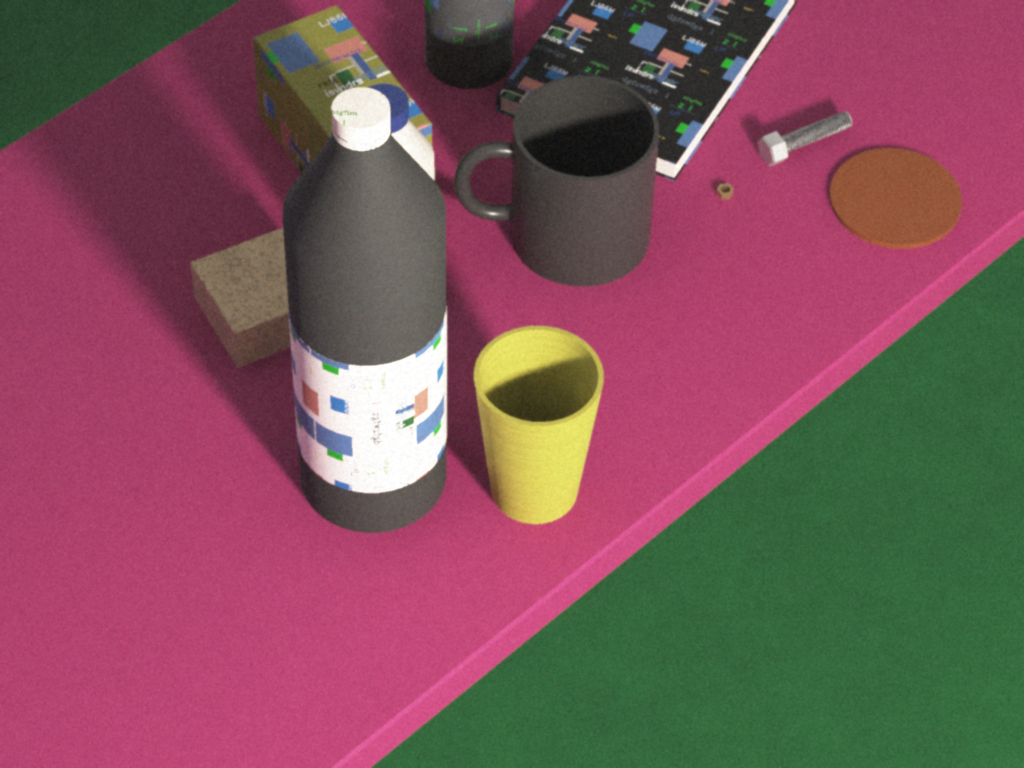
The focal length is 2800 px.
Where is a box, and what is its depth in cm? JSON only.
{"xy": [246, 297], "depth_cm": 172.5}
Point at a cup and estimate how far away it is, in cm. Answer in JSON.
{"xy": [537, 392], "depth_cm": 165.2}
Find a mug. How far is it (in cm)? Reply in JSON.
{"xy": [571, 209], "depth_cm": 172.6}
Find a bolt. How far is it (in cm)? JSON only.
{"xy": [799, 138], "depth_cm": 184.8}
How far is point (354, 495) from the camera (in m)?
1.63
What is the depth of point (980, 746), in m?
2.49
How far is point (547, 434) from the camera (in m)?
1.58
